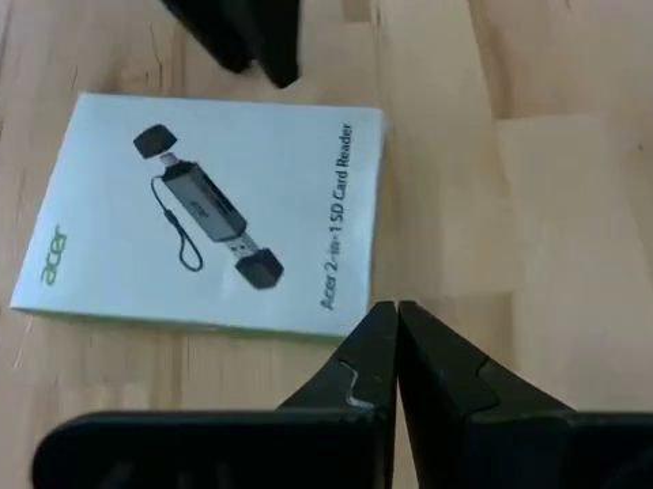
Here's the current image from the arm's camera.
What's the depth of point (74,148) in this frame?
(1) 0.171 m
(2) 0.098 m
(1)
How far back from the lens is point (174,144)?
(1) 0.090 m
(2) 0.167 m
(2)
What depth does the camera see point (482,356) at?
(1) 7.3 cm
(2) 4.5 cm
(1)
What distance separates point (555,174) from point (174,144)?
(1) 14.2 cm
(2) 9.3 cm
(1)
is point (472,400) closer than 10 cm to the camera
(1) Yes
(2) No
(1)
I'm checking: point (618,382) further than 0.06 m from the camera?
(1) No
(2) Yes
(2)
